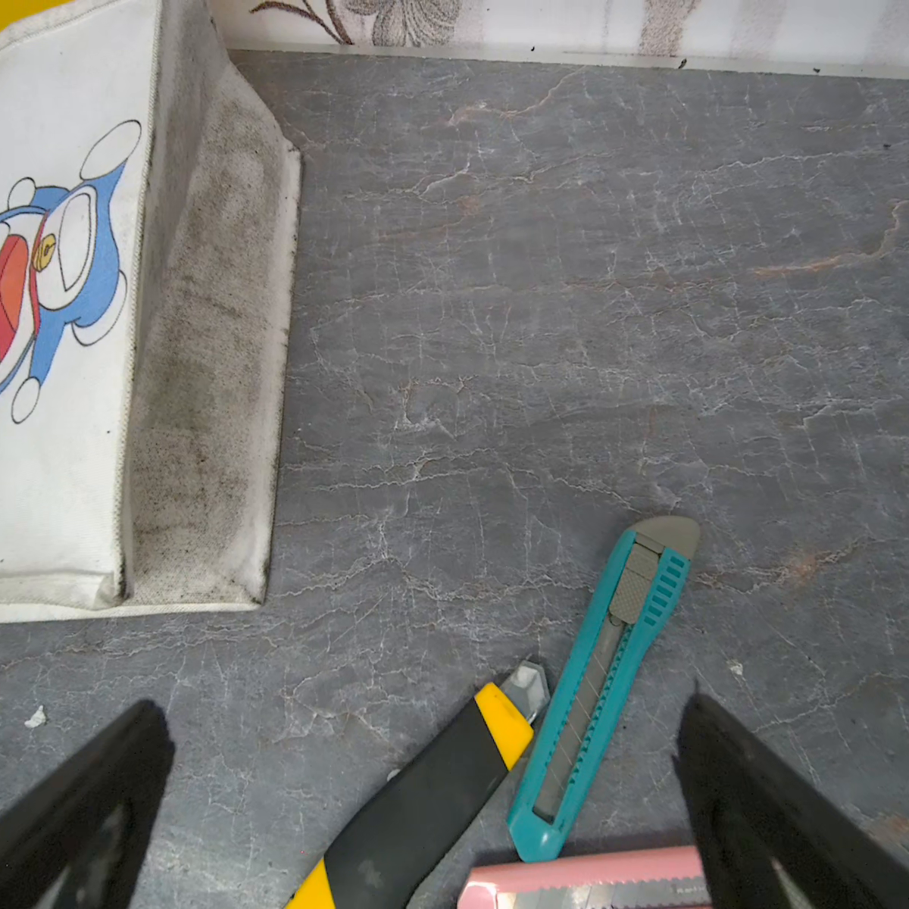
[request] Distance, please: fingertips to the teal cutter at (637, 595).
[reply] ~18.1 centimetres
[request] Tell the distance of the fingers tips to the black-and-yellow cutter at (369, 873).
[reply] ~16.7 centimetres
